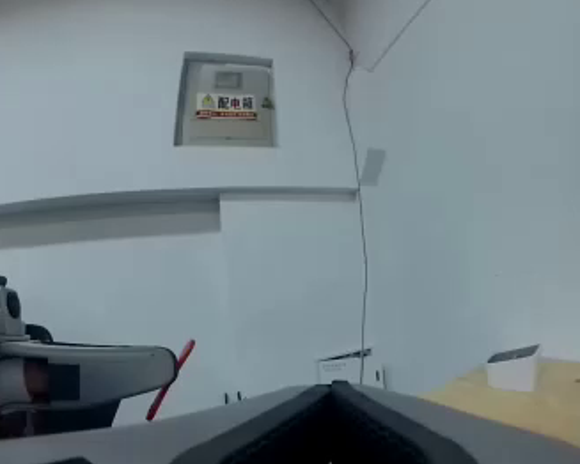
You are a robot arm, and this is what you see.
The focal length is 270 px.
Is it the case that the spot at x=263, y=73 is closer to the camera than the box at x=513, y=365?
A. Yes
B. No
B. No
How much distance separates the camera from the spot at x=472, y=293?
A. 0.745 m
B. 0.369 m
A. 0.745 m
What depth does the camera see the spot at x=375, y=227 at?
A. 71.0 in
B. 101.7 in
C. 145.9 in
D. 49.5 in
D. 49.5 in
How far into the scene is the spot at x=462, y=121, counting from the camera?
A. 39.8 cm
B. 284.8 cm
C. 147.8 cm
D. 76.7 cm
D. 76.7 cm
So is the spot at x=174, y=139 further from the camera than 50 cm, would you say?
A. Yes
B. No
A. Yes
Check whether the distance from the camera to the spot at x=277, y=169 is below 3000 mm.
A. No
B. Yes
B. Yes
